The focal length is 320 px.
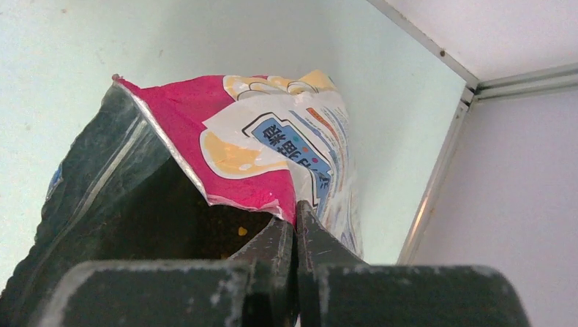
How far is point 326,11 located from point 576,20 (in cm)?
33.5

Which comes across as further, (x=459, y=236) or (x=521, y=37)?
(x=459, y=236)

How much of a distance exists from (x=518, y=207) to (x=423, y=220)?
0.155 m

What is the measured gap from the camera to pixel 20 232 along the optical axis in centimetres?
35.2

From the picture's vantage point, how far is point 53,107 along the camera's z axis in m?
0.357

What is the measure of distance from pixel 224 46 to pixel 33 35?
0.207 m

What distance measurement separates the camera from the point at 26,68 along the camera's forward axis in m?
0.347

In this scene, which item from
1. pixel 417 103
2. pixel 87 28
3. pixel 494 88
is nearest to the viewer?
pixel 87 28

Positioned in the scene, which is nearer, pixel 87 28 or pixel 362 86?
pixel 87 28

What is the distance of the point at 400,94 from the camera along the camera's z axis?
0.532 m

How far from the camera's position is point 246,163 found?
0.468 ft

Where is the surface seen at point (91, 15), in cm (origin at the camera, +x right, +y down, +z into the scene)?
(-22.7, -17.0, 36.6)

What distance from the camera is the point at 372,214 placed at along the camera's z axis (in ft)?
1.713

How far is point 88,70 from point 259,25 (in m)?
0.220

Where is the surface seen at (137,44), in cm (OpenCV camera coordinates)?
(-18.3, -14.4, 38.5)

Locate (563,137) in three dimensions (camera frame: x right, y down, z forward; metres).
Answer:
(0.419, -0.040, 0.465)

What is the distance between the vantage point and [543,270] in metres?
0.418

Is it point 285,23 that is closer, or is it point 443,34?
point 285,23

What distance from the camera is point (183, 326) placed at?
0.100 feet

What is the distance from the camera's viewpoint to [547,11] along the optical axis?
0.415m

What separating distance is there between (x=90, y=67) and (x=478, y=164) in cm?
62.8

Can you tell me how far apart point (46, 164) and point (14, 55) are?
12.0cm

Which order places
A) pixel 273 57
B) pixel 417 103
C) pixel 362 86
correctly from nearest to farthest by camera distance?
pixel 273 57 → pixel 362 86 → pixel 417 103
